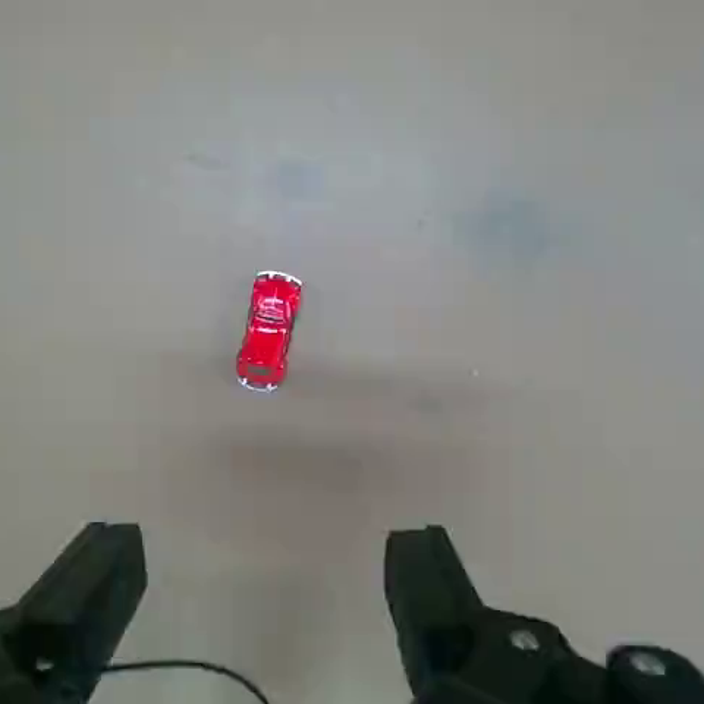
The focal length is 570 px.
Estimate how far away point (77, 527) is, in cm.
58.8
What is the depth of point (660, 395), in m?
0.568
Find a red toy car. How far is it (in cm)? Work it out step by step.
Pixel: (276, 289)
Opposite edges: (256, 390), (281, 273)
Size in pixels = √((281 - 256)² + (390 - 273)²) = 120 px
Physical size ≈ 11.8 cm
Distance = focal length · physical size / size in pixels = 570 · 11.8 / 120 = 56.0 cm
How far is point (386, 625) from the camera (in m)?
0.603
